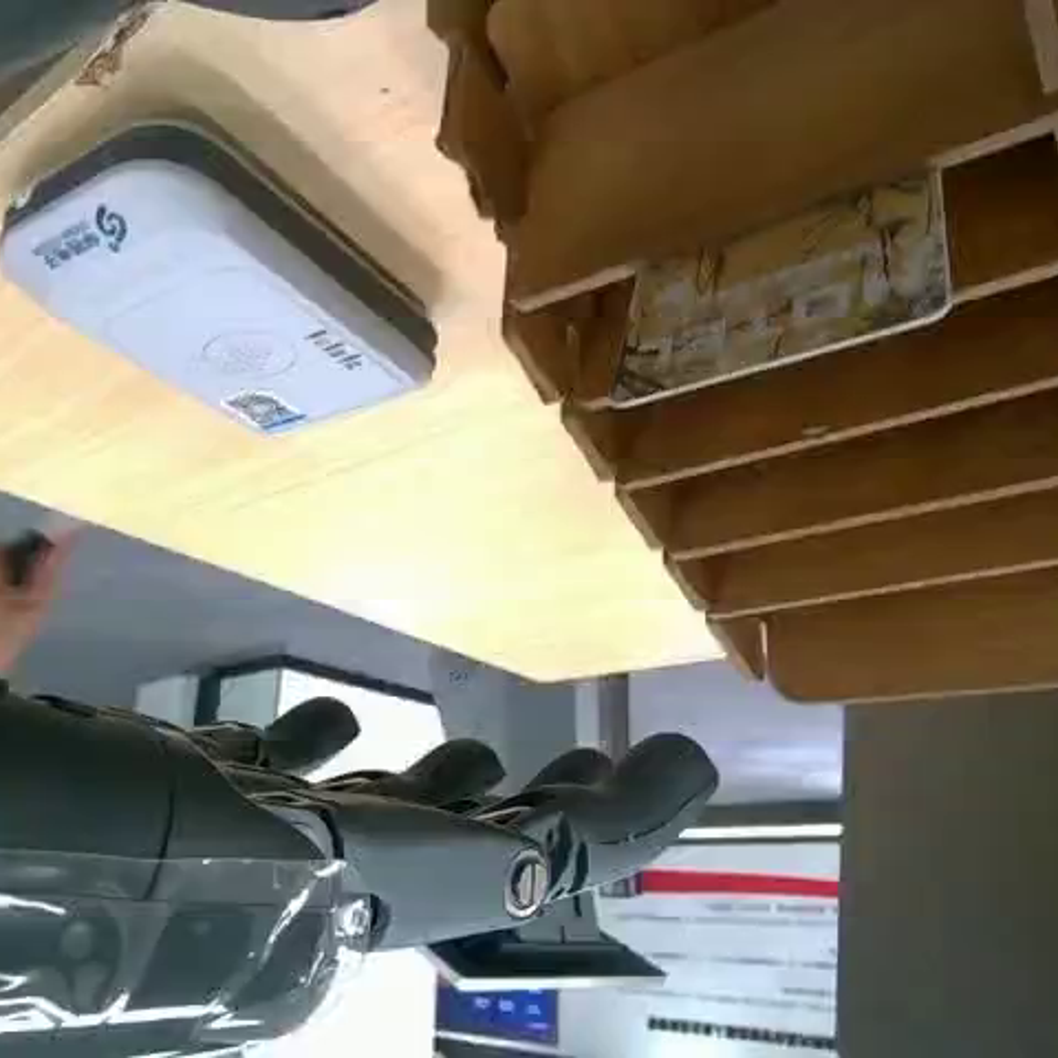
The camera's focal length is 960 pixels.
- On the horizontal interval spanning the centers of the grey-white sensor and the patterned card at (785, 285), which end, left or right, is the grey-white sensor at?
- left
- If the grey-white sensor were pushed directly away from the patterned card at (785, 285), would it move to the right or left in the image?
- left
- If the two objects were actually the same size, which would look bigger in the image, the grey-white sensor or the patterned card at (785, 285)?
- the patterned card
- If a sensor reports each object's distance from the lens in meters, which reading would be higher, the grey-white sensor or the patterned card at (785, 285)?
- the grey-white sensor
